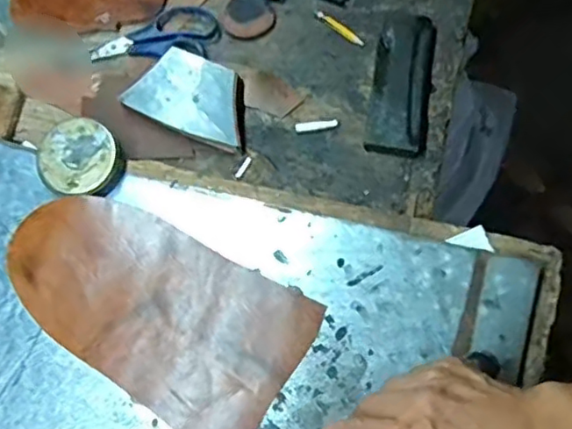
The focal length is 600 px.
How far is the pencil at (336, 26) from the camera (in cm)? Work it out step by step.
Edge pixels: (317, 11), (363, 47)
Physical size across the view: about 6.1 cm
Size in pixels = sqrt((363 - 317)^2 + (47 - 11)^2) = 58 px
Depth = focal length * physical size / size in pixels = 600 * 6.1 / 58 = 63.1 cm
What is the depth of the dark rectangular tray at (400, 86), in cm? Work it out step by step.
Edge pixels: (407, 14), (393, 155)
Physical size across the view: about 14.0 cm
Size in pixels = sqrt((407 - 393)^2 + (155 - 14)^2) = 142 px
Depth = focal length * physical size / size in pixels = 600 * 14.0 / 142 = 59.2 cm
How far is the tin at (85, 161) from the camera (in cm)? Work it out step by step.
Edge pixels: (36, 158), (123, 158)
Physical size across the view: about 8.3 cm
Size in pixels = 123 - 36 = 87 px
Depth = focal length * physical size / size in pixels = 600 * 8.3 / 87 = 57.2 cm
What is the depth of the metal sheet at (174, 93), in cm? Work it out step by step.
Edge pixels: (120, 96), (242, 148)
Physical size across the view: about 13.2 cm
Size in pixels = sqrt((242 - 120)^2 + (148 - 96)^2) = 133 px
Depth = focal length * physical size / size in pixels = 600 * 13.2 / 133 = 59.5 cm
